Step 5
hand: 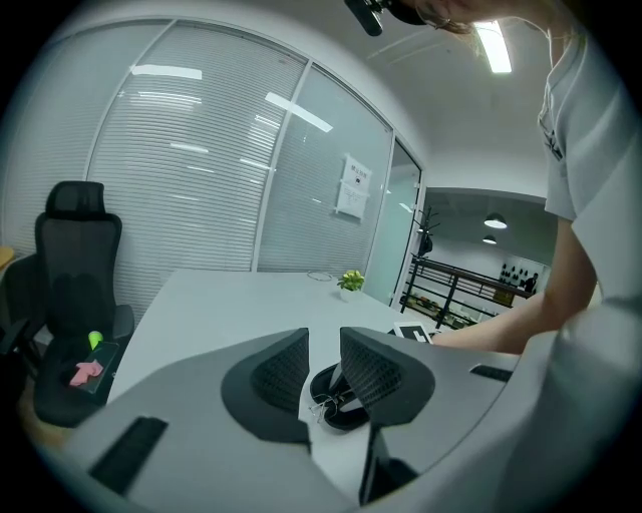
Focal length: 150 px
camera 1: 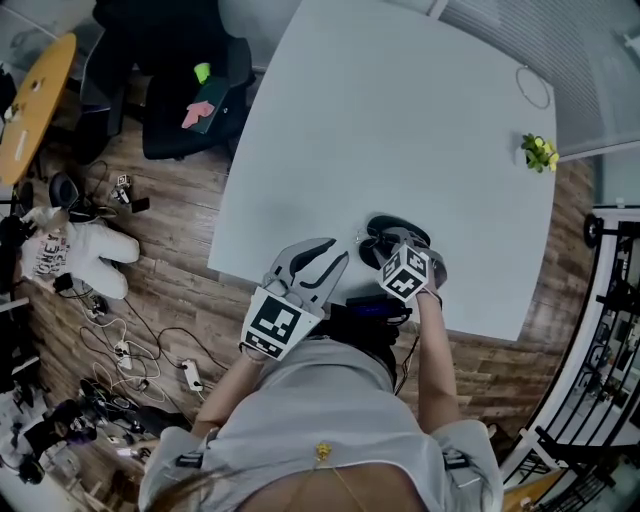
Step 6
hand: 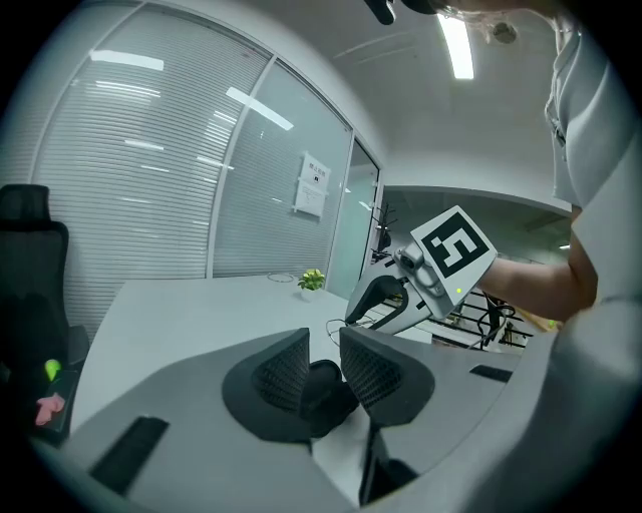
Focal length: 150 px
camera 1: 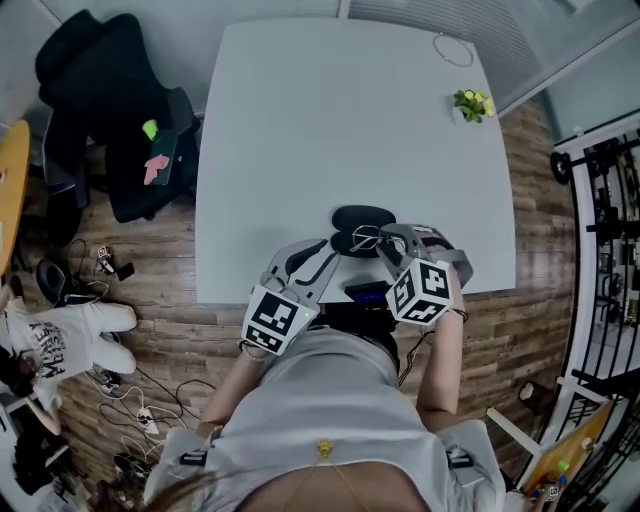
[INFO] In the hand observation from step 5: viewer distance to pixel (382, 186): 1.33 m
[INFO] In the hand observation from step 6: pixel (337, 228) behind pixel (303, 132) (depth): 0.52 m
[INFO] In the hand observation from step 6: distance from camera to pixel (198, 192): 0.59 m
